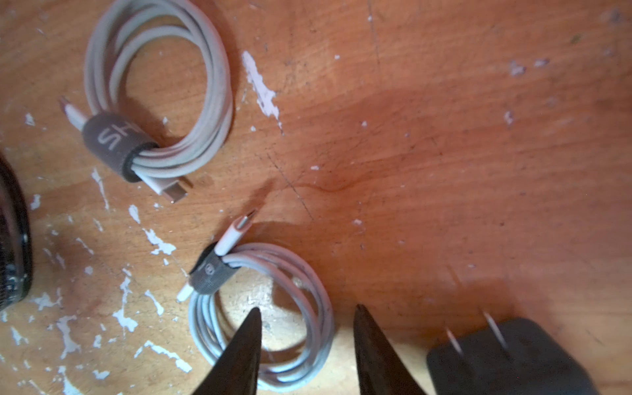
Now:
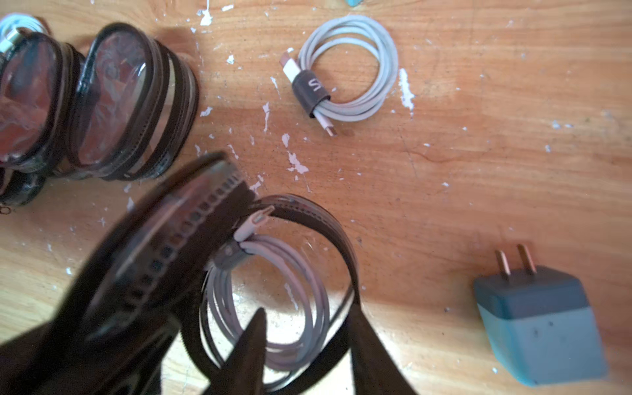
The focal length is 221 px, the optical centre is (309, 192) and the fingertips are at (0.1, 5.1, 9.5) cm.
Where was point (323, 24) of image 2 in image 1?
[97, 26]
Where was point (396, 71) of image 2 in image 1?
[224, 65]
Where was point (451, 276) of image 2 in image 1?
[398, 348]
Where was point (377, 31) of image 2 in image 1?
[174, 4]
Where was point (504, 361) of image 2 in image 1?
out of view
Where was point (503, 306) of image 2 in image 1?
out of view
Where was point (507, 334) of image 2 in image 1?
out of view
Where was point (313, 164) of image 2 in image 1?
[178, 238]
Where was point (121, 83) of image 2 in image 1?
out of view
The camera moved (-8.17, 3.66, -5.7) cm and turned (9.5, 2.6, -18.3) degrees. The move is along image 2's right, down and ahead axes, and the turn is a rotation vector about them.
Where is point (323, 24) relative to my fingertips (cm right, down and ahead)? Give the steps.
In image 1: (97, 26)
Lens distortion: small
With the camera's turn undone = (97, 26) rotated by (-9.5, -2.6, 18.3) degrees = (158, 20)
Shift in x = 158 − 323 = -165 px
Pixels from centre = 158 − 309 = -151 px
Depth = (focal length × move right − pixels from centre × move ahead) / shift = (221 × (-8.17) − (-151) × (-5.7)) / (-165) = (-1805.57 − 860.7) / (-165) = -2666.27 / (-165) = 16.2 cm
Right of the camera ≈ 1.1 cm
Down from the camera ≈ -11.5 cm
Offset = (right, down, depth) − fingertips = (1.1, -11.5, 16.2) − (0.1, 5.1, 9.5) = (1.0, -16.6, 6.7) cm
Would the fingertips close on that exact spot? no
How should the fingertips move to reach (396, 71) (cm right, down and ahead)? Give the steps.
In image 1: (224, 65)
Lens distortion: small
With the camera's turn undone = (224, 65) rotated by (-9.5, -2.6, 18.3) degrees = (256, 88)
Shift in x = 256 − 396 = -140 px
Pixels from centre = 256 − 309 = -53 px
Depth = (focal length × move right − pixels from centre × move ahead) / shift = (221 × (-8.17) − (-53) × (-5.7)) / (-140) = (-1805.57 − 302.1) / (-140) = -2107.67 / (-140) = 15.1 cm
Right of the camera ≈ 6.0 cm
Down from the camera ≈ -7.7 cm
Offset = (right, down, depth) − fingertips = (6.0, -7.7, 15.1) − (0.1, 5.1, 9.5) = (5.9, -12.8, 5.6) cm
Would the fingertips close on that exact spot? no
